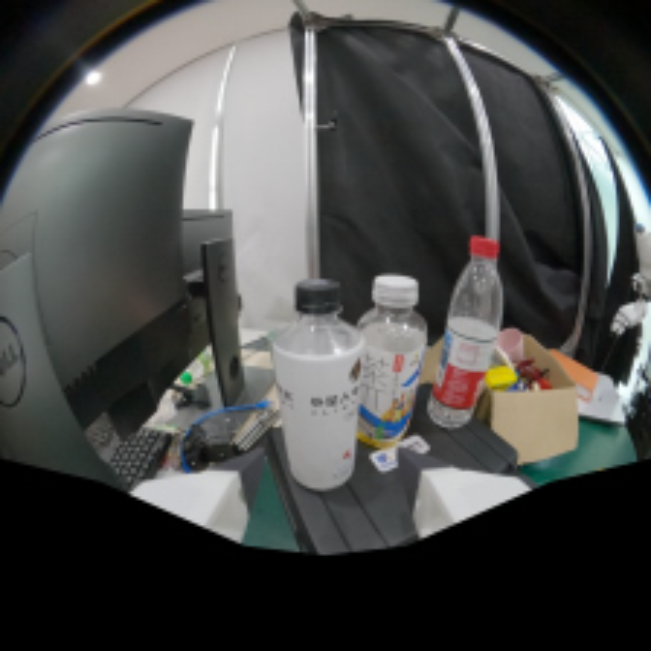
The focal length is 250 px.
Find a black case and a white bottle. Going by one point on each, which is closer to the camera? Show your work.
Black case: pixel (364, 510), depth ≈ 18.4 cm
White bottle: pixel (318, 399), depth ≈ 15.9 cm
Compare the depths: 15.9 < 18.4
Answer: white bottle
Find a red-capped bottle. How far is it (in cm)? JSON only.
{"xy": [469, 350], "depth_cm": 22.7}
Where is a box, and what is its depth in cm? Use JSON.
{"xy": [533, 411], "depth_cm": 29.3}
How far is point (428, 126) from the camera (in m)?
0.47
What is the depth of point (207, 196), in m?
1.11
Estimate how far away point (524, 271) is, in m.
0.55
